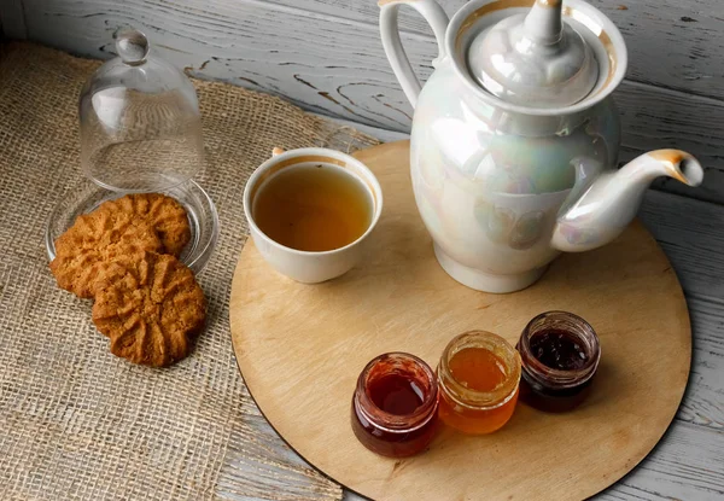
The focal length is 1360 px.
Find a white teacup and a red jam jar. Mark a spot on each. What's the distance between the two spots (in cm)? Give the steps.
White teacup: at (310, 258), depth ≈ 78.6 cm
Red jam jar: at (395, 406), depth ≈ 76.7 cm
Gap across the image ≈ 9.6 cm
Depth gap = 78.6 − 76.7 = 1.9 cm
Straight-line distance = √(gap across the image² + depth gap²) = √(9.6² + 1.9²) = 9.8 cm
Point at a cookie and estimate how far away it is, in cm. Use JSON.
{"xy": [149, 308], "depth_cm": 82.4}
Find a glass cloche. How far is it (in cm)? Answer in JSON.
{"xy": [140, 143], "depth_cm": 94.0}
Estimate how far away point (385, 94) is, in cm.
95.6
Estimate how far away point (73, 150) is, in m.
0.937
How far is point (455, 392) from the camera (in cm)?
75.9
